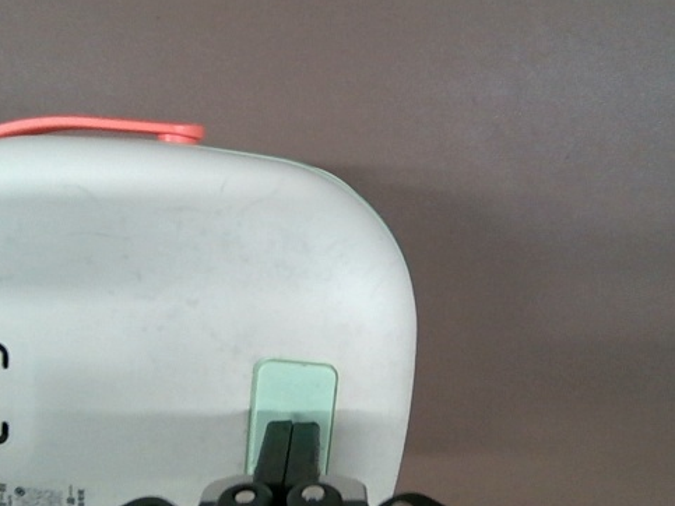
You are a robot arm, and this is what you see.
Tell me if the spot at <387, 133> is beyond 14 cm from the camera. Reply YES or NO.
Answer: YES.
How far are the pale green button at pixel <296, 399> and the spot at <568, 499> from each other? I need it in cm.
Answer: ~28.9 cm.
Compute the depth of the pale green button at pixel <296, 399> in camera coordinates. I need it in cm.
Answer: ~16.2 cm.
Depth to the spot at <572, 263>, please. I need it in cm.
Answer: ~33.8 cm.
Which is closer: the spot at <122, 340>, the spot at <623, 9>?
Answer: The spot at <122, 340>.
